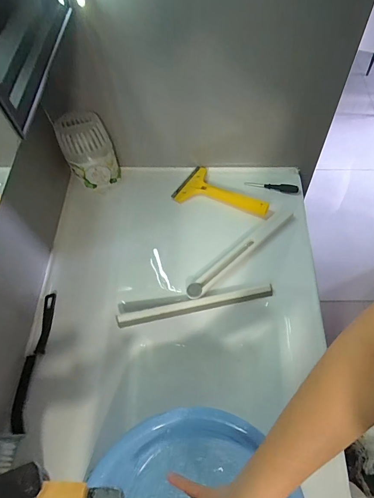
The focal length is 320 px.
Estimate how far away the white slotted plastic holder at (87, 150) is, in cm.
63.6
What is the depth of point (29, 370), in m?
0.513
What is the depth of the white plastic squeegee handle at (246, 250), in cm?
62.6
